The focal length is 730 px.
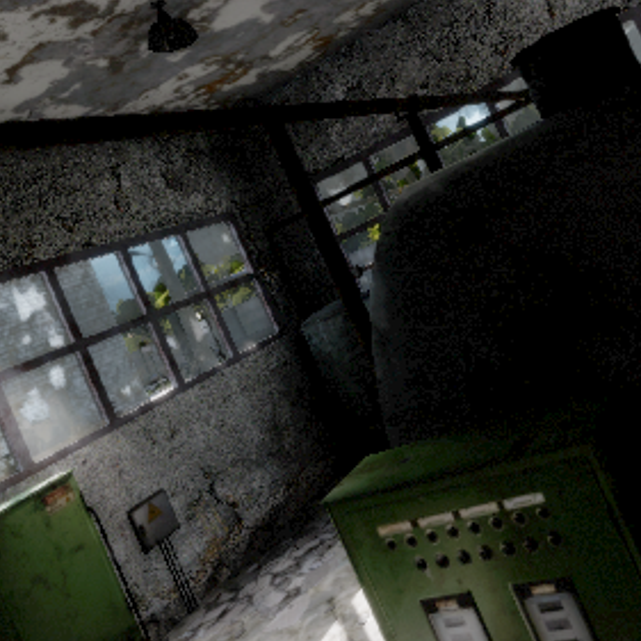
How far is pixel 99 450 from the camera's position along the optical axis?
1025 centimetres

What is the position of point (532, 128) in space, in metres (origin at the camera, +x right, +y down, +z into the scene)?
(1.35, -1.22, 4.37)

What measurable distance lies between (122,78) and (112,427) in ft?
15.5

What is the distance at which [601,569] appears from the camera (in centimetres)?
285

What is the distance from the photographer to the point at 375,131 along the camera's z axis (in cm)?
1268

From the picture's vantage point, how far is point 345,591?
884 centimetres

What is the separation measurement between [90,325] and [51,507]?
31767mm

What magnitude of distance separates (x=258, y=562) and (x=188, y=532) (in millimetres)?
1109

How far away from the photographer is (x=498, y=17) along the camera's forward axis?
430 inches

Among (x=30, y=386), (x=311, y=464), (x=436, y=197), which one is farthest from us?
(x=30, y=386)

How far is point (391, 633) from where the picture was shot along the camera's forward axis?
349 cm

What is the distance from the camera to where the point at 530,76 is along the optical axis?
14.6 feet

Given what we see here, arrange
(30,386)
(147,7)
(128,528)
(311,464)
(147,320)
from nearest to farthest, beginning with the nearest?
(147,7) → (128,528) → (147,320) → (311,464) → (30,386)

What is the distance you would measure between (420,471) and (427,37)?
10.1 m

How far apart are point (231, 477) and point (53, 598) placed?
342 cm

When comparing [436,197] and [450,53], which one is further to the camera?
[450,53]

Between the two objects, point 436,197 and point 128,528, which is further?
point 128,528

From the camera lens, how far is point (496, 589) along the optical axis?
10.3ft

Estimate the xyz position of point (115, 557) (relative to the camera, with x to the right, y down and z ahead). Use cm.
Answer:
(-238, 273, 964)

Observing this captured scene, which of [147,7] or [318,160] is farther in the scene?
[318,160]

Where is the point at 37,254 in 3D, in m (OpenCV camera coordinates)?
(-3.75, -0.99, 10.31)

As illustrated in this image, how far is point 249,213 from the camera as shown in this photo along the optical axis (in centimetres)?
1394

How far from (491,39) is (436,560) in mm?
9884
